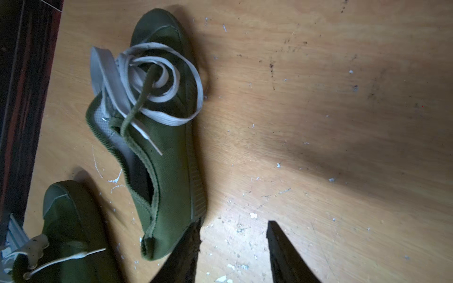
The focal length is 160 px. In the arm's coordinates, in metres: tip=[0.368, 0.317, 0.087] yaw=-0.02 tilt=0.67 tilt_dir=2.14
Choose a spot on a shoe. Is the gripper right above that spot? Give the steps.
Shoe: at (171, 159)
Going straight down, the gripper lands at: (258, 198)
Error right in the picture ≈ -0.069 m
Error up in the picture ≈ 0.037 m
Picture right, in the arm's axes = (cos(yaw), sin(yaw)) = (cos(-0.02), sin(-0.02)) = (1.000, -0.020)
Picture up, in the arm's axes = (-sin(yaw), cos(yaw)) = (0.020, 1.000)
Move = error right × picture right + error up × picture up = -0.069 × (1.000, -0.020) + 0.037 × (0.020, 1.000) = (-0.068, 0.038) m
New position = tip + move = (0.368, 0.317) + (-0.068, 0.038) = (0.300, 0.355) m
Distance to move = √((-0.068)² + 0.038²) = 0.078 m
Lined up (within 0.02 m)? 0.078 ≥ 0.02, so no
